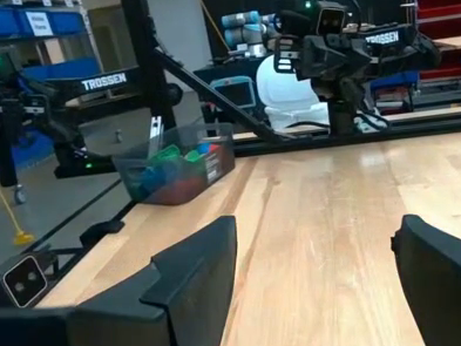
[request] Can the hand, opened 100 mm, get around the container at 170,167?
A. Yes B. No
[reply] B.
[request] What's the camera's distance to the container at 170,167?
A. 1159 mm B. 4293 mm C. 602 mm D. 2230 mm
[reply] C.
